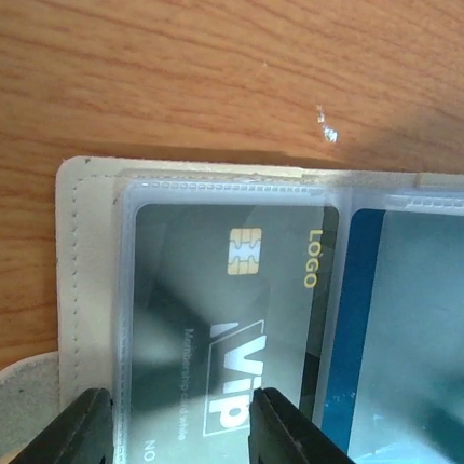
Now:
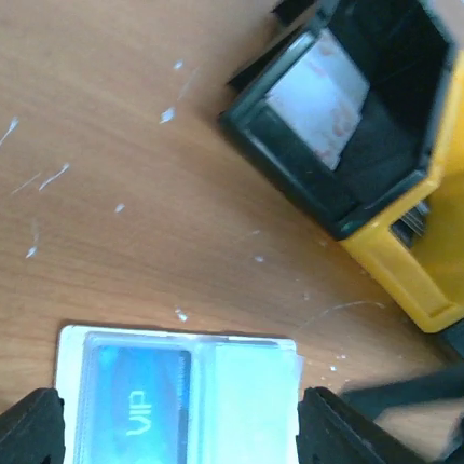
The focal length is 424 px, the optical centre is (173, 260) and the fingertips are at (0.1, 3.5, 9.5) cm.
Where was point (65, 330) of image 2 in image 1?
[70, 169]
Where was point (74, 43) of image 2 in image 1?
out of view
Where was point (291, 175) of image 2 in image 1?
out of view
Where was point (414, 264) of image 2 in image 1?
out of view
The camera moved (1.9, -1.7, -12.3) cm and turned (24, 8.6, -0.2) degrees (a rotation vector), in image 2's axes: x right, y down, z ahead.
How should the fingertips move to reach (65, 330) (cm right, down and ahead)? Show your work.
Match in image 1: (70, 169)
Lens distortion: small
Corrected for the turn = (70, 169) rotated by (-24, -8.6, 0.2) degrees = (-1, 349)
Parallax in x = -1 − 65 = -66 px
Pixels from centre = -1 − 173 = -174 px
Depth = (focal length × move right − pixels from centre × move ahead) ÷ parallax = (424 × 1.9 − (-174) × (-12.3)) ÷ (-66) = (805.6 − 2140.2) ÷ (-66) = -1334.6 ÷ (-66) = 20.2 cm
Right of the camera = (x − centre x) × depth ÷ focal length = (65 − 173) × 20.2 ÷ 424 = -5.1 cm
Down from the camera = (y − centre y) × depth ÷ focal length = (330 − 260) × 20.2 ÷ 424 = 3.3 cm
From the fingertips = (right, down, depth) − fingertips = (-5.1, 3.3, 20.2) − (0.1, 3.5, 9.5) = (-5.2, -0.2, 10.7) cm
Would closing now pinch that exact spot? no
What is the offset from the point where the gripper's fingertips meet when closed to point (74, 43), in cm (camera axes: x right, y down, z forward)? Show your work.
Match in image 1: out of view, so can't triangulate
Depth ≈ 23.4 cm
Right of the camera = (x − centre x) × depth ÷ focal length = (74 − 173) × 23.4 ÷ 424 = -5.5 cm
Down from the camera = (y − centre y) × depth ÷ focal length = (43 − 260) × 23.4 ÷ 424 = -12.0 cm
From the fingertips = (right, down, depth) − fingertips = (-5.5, -12.0, 23.4) − (0.1, 3.5, 9.5) = (-5.6, -15.5, 13.9) cm
Would closing now pinch that exact spot? no
